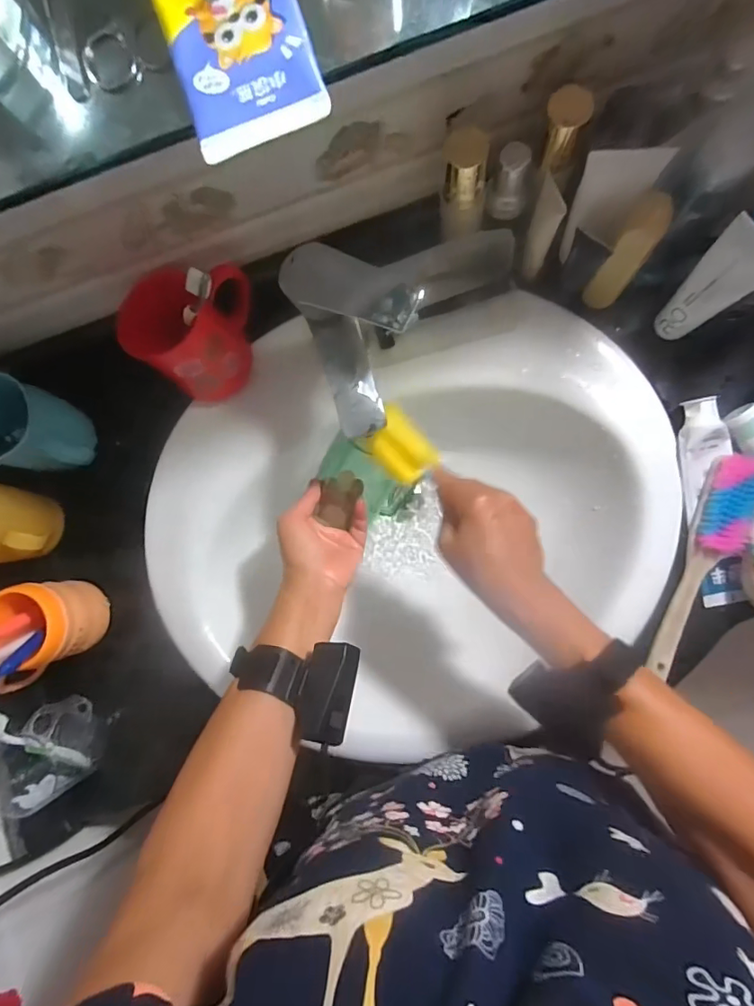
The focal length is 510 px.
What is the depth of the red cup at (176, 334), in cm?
48.7
